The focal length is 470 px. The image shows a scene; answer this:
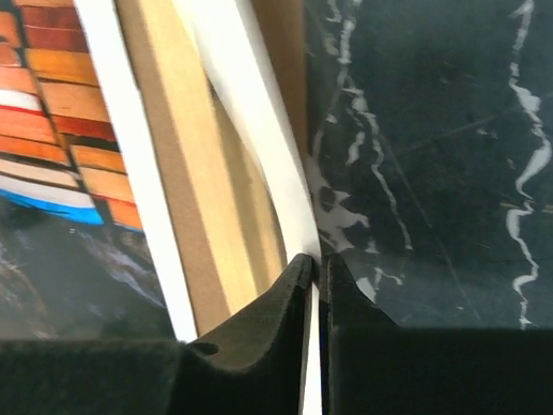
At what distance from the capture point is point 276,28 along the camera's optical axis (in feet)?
0.416

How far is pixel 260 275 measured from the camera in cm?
16.8

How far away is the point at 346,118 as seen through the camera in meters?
0.132

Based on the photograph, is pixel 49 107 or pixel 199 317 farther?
pixel 199 317

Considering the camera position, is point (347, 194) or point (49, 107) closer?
point (347, 194)

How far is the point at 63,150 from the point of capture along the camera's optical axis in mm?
203

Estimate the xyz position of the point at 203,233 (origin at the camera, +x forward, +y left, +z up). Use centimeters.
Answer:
(19.1, 2.8, -1.0)

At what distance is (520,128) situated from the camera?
4.29 inches

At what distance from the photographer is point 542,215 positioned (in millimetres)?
118

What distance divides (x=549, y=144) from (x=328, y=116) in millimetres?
60

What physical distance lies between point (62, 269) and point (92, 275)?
0.076 ft

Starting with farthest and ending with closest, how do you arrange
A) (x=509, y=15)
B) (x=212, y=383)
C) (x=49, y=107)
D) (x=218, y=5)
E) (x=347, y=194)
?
1. (x=49, y=107)
2. (x=347, y=194)
3. (x=218, y=5)
4. (x=509, y=15)
5. (x=212, y=383)

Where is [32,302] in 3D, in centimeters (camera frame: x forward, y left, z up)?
(31.3, 15.2, -6.0)

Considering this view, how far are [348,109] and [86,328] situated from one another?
23.8 centimetres

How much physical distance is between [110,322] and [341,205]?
182mm

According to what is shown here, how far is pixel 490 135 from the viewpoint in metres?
0.114

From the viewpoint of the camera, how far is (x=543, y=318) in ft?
0.445

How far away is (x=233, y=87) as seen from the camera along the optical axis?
133 millimetres

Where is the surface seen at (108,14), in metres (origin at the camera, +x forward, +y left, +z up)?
(0.150, 0.051, 0.059)

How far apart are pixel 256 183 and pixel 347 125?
3.6 centimetres

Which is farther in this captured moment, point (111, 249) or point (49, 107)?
point (111, 249)

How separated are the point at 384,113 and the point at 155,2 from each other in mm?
66

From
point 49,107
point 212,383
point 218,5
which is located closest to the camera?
point 212,383
